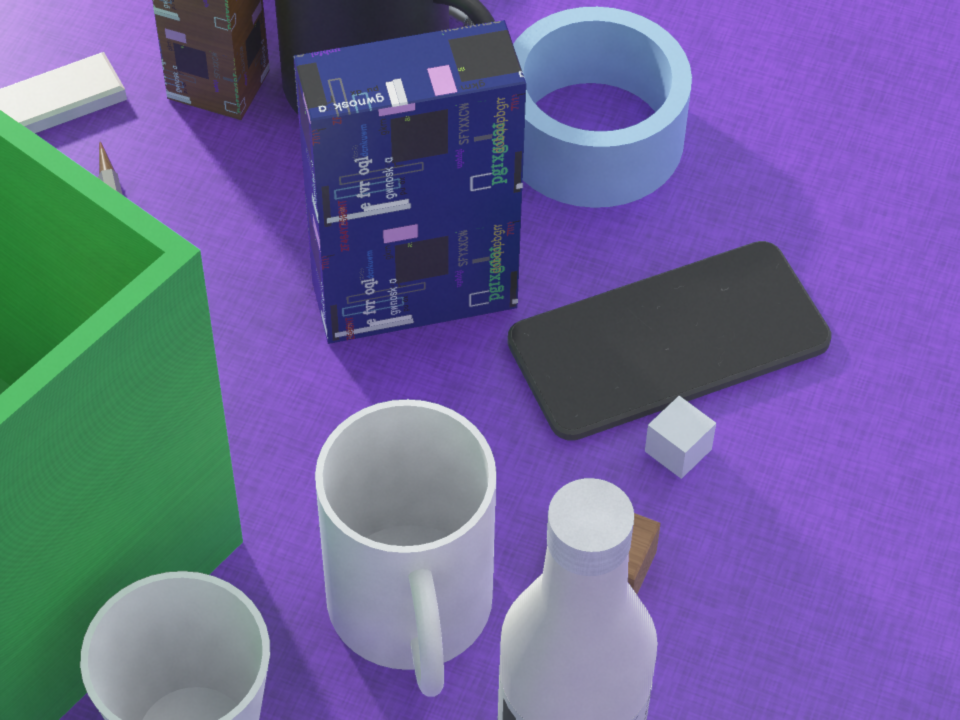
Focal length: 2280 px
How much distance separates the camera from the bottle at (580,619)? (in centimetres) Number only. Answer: 82.7
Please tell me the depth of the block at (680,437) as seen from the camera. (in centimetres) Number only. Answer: 106.5
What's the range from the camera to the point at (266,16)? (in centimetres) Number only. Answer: 124.8
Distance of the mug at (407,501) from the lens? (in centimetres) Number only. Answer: 104.1
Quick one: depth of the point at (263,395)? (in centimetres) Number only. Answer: 110.4
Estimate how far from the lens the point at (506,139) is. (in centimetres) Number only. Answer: 102.7
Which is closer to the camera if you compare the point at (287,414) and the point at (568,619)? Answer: point at (568,619)
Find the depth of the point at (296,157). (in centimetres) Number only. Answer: 119.1
